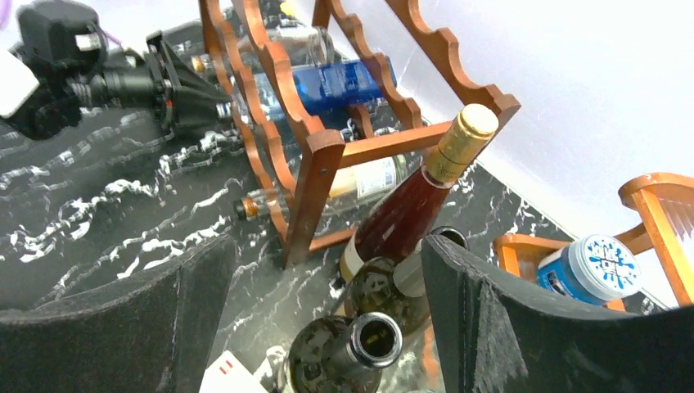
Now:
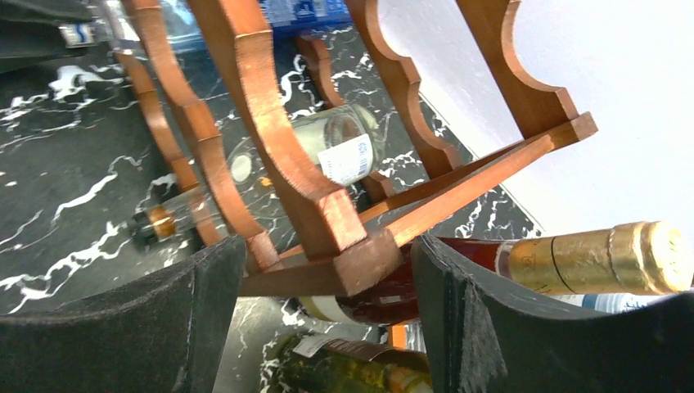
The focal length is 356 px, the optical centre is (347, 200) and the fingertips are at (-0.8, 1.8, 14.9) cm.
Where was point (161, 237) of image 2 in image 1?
[248, 216]
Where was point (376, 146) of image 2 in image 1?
[401, 172]
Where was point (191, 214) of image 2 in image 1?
[268, 205]
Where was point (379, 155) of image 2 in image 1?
[402, 173]
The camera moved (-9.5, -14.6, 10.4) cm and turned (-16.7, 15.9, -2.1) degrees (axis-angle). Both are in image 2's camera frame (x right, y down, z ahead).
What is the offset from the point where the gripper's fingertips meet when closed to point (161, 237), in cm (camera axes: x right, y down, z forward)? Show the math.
In image 1: (248, 216)
Lens distortion: small
With the camera's turn undone = (248, 216) rotated by (16.7, -15.9, 2.1) degrees = (124, 98)
Shift in y = 98 − 237 = -139 px
Pixels from centre = 98 − 200 = -102 px
Depth = (focal length × move down − pixels from centre × move ahead) ÷ shift = (356 × (-14.6) − (-102) × 10.4) ÷ (-139) = (-5197.6 − (-1060.8)) ÷ (-139) = -4136.8 ÷ (-139) = 29.8 cm
Right of the camera ≈ -15.7 cm
Down from the camera ≈ 3.2 cm
From the fingertips = (right, down, depth) − fingertips = (-15.7, 3.2, 29.8) − (-0.8, 1.8, 14.9) = (-14.9, 1.4, 14.9) cm
Between the fingers? no
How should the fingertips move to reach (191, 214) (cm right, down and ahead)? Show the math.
In image 1: (268, 205)
Lens distortion: small
With the camera's turn undone = (268, 205) rotated by (16.7, -15.9, 2.1) degrees = (149, 87)
Shift in y = 87 − 214 = -127 px
Pixels from centre = 87 − 200 = -113 px
Depth = (focal length × move down − pixels from centre × move ahead) ÷ shift = (356 × (-14.6) − (-113) × 10.4) ÷ (-127) = (-5197.6 − (-1175.2)) ÷ (-127) = -4022.4 ÷ (-127) = 31.7 cm
Right of the camera = (x − centre x) × depth ÷ focal length = (191 − 347) × 31.7 ÷ 356 = -13.9 cm
Down from the camera = (y − centre y) × depth ÷ focal length = (214 − 200) × 31.7 ÷ 356 = 1.2 cm
From the fingertips = (right, down, depth) − fingertips = (-13.9, 1.2, 31.7) − (-0.8, 1.8, 14.9) = (-13.1, -0.6, 16.8) cm
Between the fingers? no
